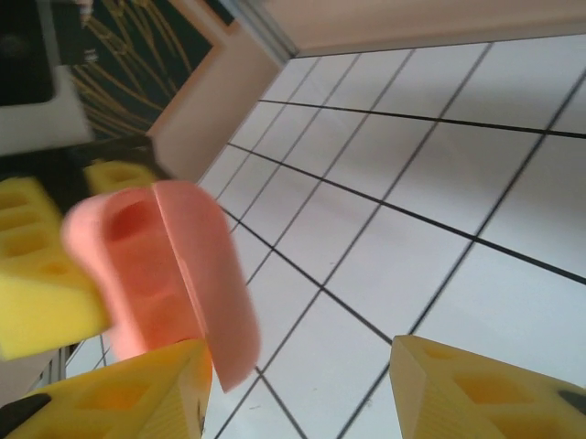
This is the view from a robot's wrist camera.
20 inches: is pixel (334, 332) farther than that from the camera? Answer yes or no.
no
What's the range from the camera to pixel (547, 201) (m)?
From where the picture was taken, pixel (547, 201) is about 0.249 metres away.
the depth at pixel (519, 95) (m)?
Measured from the camera, pixel (519, 95) is 0.307 metres away.
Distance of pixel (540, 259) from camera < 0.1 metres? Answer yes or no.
no
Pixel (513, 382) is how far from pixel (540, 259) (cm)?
Pixel (513, 382) lies at a distance from pixel (540, 259) of about 20.7 centimetres.
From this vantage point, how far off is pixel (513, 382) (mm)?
Measured from the camera, pixel (513, 382) is 66 millimetres away.
